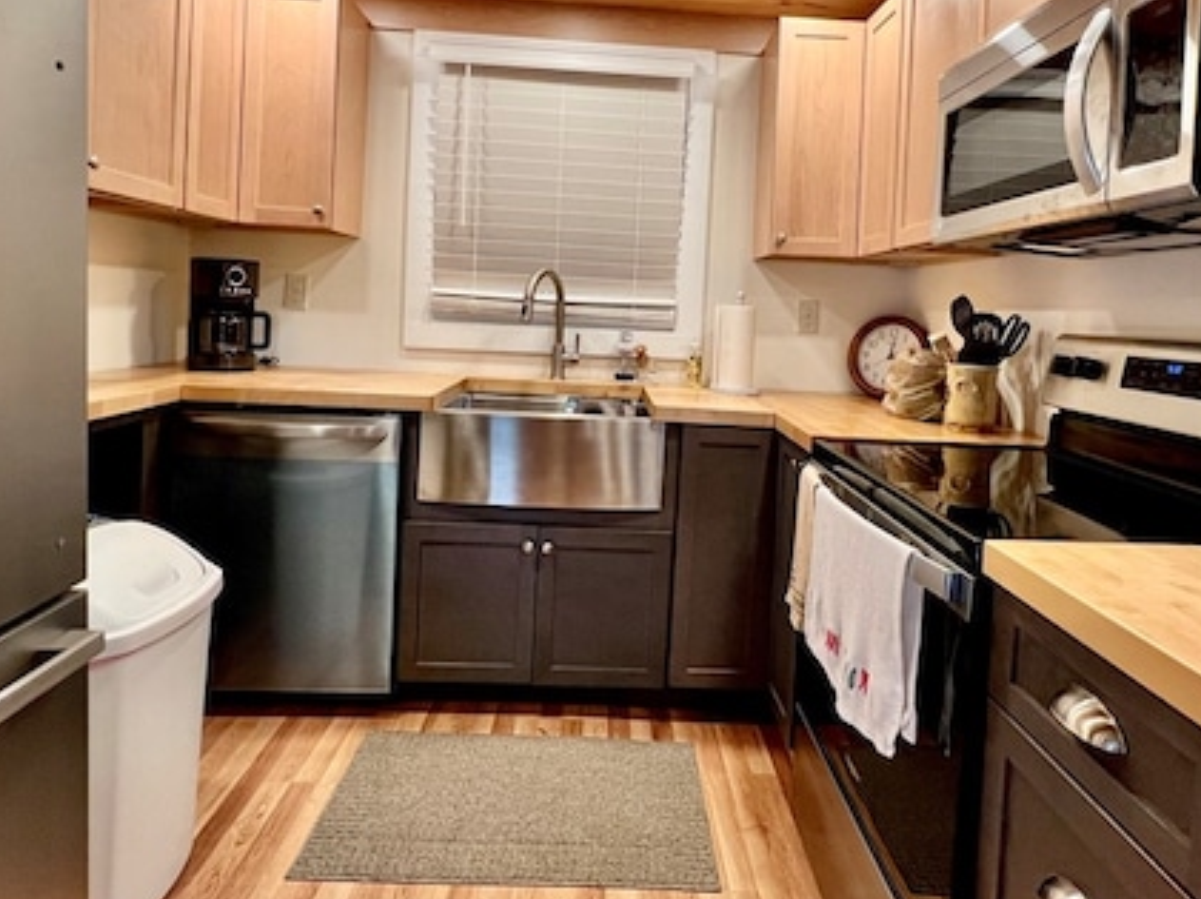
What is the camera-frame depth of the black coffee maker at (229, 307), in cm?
256.6
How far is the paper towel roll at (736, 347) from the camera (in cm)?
275.4
